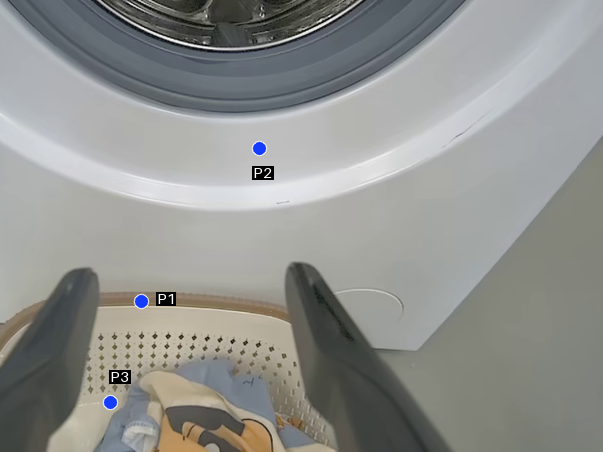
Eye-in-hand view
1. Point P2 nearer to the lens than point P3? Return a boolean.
True
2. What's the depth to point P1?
395 millimeters
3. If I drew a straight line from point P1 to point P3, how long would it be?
128 millimeters
